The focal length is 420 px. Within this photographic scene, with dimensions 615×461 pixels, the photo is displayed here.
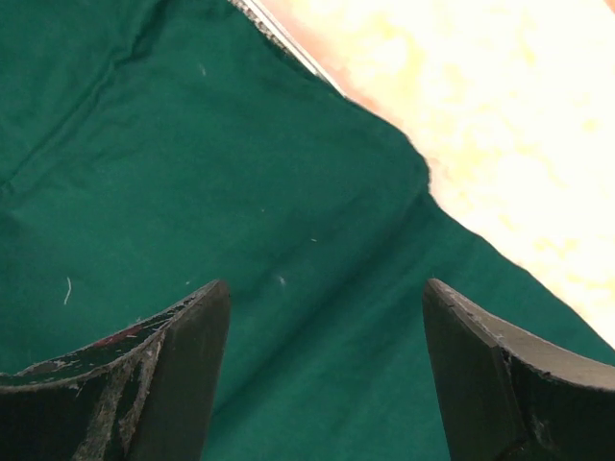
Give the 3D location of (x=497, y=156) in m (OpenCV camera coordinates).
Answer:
(0.147, -0.058, 0.312)

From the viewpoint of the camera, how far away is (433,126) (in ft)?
1.02

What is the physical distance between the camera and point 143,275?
26.2cm

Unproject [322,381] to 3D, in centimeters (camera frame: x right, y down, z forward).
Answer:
(1.0, 10.2, 27.8)

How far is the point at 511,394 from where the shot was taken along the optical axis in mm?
73

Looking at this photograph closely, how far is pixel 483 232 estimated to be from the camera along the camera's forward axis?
1.021 feet

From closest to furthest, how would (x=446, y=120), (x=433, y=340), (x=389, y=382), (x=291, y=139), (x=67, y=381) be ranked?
(x=67, y=381) → (x=433, y=340) → (x=291, y=139) → (x=389, y=382) → (x=446, y=120)

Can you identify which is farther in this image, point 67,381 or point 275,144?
point 275,144

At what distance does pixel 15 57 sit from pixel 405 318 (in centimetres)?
30.4

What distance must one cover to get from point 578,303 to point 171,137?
0.33 metres

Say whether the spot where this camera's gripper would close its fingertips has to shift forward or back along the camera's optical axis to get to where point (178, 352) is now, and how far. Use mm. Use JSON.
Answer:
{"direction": "back", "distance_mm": 48}

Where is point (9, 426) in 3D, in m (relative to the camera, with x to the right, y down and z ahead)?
(-0.035, 0.023, 0.051)

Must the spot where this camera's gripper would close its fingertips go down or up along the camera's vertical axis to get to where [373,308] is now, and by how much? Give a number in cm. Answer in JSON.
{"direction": "down", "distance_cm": 3.4}

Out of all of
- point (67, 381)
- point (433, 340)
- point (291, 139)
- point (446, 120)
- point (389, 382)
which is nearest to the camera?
point (67, 381)

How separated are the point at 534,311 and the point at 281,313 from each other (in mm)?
208

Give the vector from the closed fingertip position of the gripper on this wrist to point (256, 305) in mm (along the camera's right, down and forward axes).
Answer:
(-35, 21, 89)

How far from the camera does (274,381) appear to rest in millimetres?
273

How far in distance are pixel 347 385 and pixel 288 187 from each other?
0.453 ft

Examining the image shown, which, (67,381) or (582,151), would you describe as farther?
(582,151)

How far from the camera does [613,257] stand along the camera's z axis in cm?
31.7

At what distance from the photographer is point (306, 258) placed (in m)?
0.24

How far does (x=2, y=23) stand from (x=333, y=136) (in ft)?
0.70

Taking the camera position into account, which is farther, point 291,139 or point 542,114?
point 542,114

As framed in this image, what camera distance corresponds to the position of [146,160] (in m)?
0.28

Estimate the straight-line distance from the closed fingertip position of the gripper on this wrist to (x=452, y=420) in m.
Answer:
0.06

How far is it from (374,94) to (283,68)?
82mm

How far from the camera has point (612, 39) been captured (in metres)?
0.32
